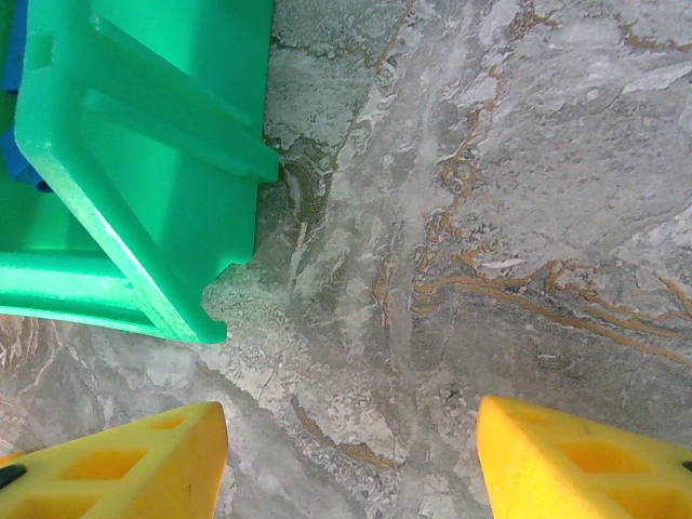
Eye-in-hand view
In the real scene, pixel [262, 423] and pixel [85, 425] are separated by 89 millimetres, point to point.
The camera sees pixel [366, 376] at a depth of 127 millimetres.
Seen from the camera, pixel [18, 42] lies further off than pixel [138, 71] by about 72 millimetres.
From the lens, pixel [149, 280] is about 96 millimetres away.
